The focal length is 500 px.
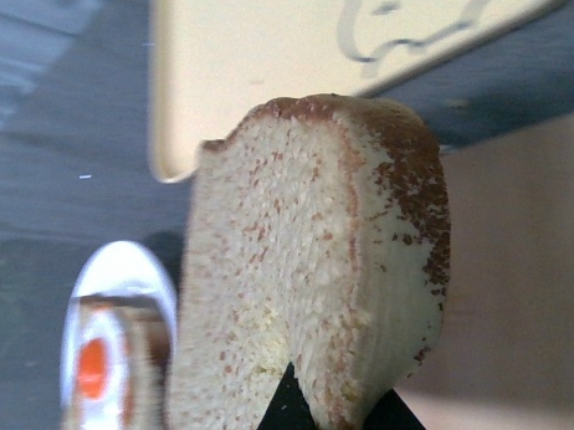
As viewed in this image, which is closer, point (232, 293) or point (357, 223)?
point (357, 223)

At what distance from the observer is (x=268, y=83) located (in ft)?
1.09

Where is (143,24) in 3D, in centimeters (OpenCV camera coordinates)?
(-13.4, -17.7, 46.7)

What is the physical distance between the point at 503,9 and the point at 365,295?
19.6 cm

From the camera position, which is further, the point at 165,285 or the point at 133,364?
the point at 165,285

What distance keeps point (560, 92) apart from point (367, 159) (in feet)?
0.51

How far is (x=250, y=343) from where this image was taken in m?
0.12

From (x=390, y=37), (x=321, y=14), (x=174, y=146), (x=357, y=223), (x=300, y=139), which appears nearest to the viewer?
(x=357, y=223)

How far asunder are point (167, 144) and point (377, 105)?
34.7 centimetres

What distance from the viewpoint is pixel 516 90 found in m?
0.21

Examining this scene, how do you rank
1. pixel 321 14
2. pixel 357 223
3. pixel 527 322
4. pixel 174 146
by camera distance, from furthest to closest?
pixel 174 146, pixel 321 14, pixel 527 322, pixel 357 223

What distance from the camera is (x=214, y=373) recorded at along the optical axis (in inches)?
5.61

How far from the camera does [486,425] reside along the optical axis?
184mm

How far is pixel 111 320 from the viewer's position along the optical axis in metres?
0.34

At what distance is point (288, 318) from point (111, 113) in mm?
457

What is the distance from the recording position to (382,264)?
0.07m

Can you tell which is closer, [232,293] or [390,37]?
[232,293]

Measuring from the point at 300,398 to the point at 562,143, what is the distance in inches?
5.98

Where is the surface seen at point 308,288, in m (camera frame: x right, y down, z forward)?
(0.004, 0.013, 0.083)

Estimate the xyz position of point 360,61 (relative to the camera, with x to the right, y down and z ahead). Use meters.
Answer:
(0.041, -0.085, 0.281)

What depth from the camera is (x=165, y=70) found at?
437 mm

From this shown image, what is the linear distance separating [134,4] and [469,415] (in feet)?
1.53

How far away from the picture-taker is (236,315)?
13.5 cm
